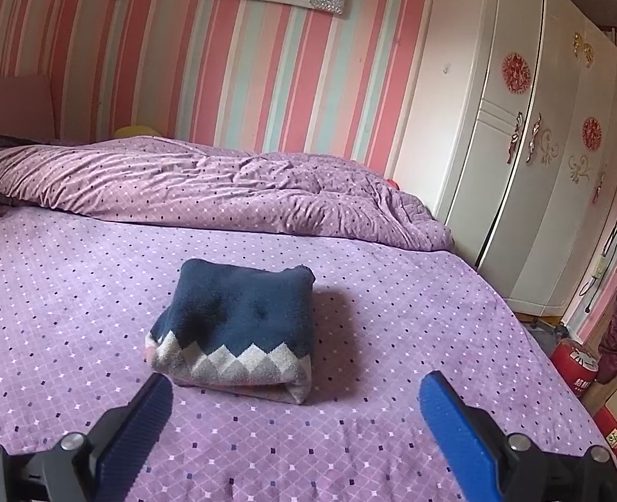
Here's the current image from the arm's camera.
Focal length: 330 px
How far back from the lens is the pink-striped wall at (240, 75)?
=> About 1.65 m from the camera.
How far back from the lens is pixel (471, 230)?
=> About 1.58 m from the camera.
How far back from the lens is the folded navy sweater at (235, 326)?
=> About 0.50 m from the camera.
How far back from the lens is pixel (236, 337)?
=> About 0.48 m from the camera.
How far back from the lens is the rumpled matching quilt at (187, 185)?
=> About 0.99 m from the camera.
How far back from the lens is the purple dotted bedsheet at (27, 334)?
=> About 0.42 m from the camera.
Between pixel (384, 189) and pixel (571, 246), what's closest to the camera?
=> Pixel (384, 189).
